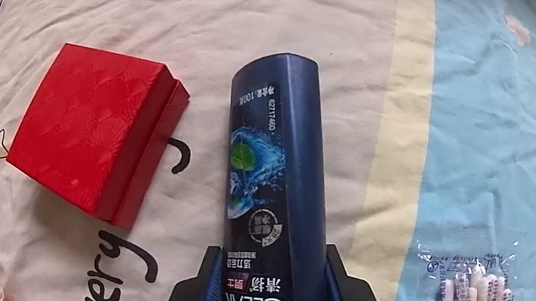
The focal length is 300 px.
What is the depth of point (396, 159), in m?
0.134
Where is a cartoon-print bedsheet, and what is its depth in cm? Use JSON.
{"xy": [471, 14], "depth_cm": 15.4}
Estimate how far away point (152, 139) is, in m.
0.124
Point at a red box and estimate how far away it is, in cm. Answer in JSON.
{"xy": [102, 115], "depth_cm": 10.7}
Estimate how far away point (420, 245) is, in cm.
12.4
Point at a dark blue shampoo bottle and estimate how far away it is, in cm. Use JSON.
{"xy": [273, 253], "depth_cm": 9.6}
